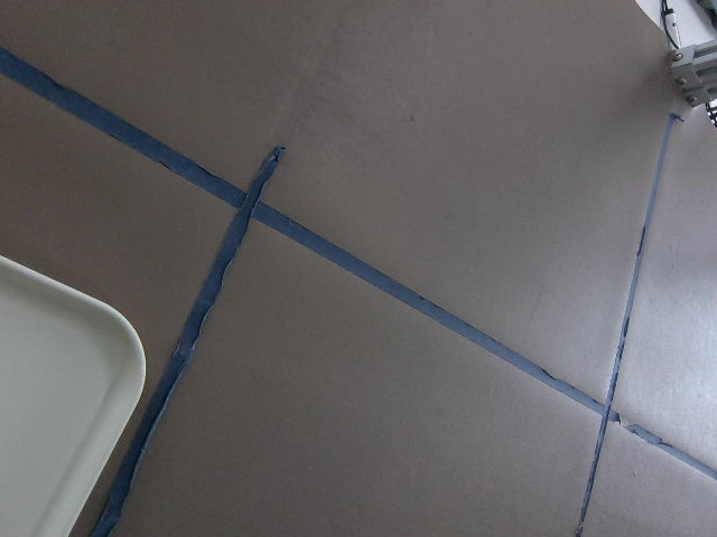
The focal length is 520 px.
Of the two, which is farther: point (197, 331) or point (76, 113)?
point (197, 331)

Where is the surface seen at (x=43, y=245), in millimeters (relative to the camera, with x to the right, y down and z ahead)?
(-135, -11, 222)

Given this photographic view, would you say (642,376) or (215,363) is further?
(642,376)

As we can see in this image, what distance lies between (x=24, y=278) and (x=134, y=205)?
0.057 meters

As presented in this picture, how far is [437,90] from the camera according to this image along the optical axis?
36.2 cm

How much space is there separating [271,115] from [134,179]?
0.083 metres

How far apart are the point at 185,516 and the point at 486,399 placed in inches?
8.93

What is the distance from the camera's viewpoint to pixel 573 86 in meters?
0.462

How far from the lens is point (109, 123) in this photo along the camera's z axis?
23.7cm

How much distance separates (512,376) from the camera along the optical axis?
40.9 centimetres

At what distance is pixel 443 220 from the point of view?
1.197ft

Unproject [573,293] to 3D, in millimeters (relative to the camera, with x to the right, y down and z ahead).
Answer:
(189, 20, 460)

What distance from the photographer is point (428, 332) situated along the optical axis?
35.5 cm

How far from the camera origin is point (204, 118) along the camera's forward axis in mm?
264

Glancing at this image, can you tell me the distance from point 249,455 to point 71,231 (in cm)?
14.3

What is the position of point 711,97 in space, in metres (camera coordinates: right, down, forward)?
(0.393, -0.194, 0.576)

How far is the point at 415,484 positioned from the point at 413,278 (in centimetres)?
13.8

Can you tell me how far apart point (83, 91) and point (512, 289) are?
1.037 feet

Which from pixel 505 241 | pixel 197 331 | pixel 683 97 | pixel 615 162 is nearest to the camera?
pixel 197 331

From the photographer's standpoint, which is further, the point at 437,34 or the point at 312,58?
the point at 437,34

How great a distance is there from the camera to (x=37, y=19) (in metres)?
0.221

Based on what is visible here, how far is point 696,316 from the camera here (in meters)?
0.614

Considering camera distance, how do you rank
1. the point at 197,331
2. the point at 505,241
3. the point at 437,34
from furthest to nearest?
the point at 505,241 > the point at 437,34 > the point at 197,331
